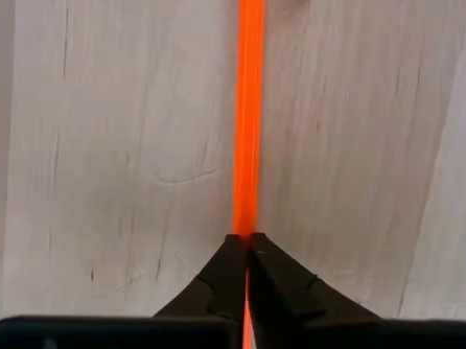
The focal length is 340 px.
Operator: What move in the plane normal to the approach direction makes the tool tip face the orange pen at pixel [249, 116] head-on?
Robot: right: 2 mm, up: 41 mm
Operator: Distance from the jaw tips to the orange pen at pixel [249, 116] along the approach axis?
Robot: around 9 mm
